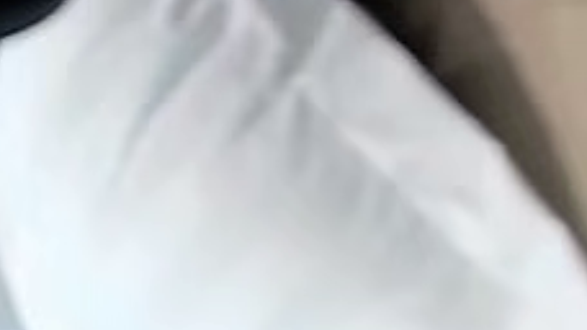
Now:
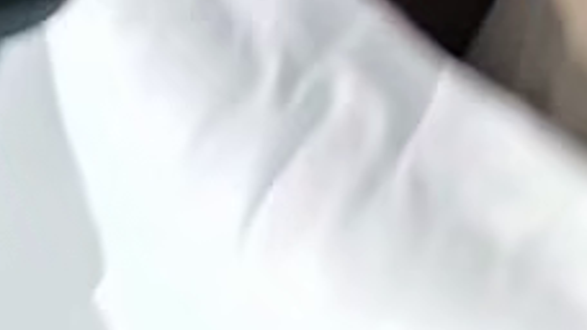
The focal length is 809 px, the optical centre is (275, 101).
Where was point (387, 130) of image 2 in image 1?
[277, 63]
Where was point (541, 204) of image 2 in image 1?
[414, 145]
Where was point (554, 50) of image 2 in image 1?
out of view
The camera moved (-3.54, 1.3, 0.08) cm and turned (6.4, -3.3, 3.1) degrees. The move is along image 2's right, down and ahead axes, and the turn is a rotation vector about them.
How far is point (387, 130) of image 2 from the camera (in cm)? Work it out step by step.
Match in image 1: (277, 63)
Lens distortion: small
Corrected for the turn = (277, 63) rotated by (-6.4, 3.3, -3.1) degrees = (324, 152)
Shift in x = 324 - 387 = -63 px
Pixels from centre = 324 - 275 = 49 px
Depth = (focal length * move right - pixels from centre * move ahead) / shift = (809 * (-3.54) - 49 * 0.08) / (-63) = (-2863.86 - 3.92) / (-63) = -2867.78 / (-63) = 45.5 cm
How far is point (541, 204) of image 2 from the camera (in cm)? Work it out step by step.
Match in image 1: (414, 145)
Lens distortion: small
Corrected for the turn = (414, 145) rotated by (-6.4, 3.3, -3.1) degrees = (469, 229)
Shift in x = 469 - 541 = -72 px
Pixels from centre = 469 - 275 = 194 px
Depth = (focal length * move right - pixels from centre * move ahead) / shift = (809 * (-3.54) - 194 * 0.08) / (-72) = (-2863.86 - 15.52) / (-72) = -2879.38 / (-72) = 40.0 cm
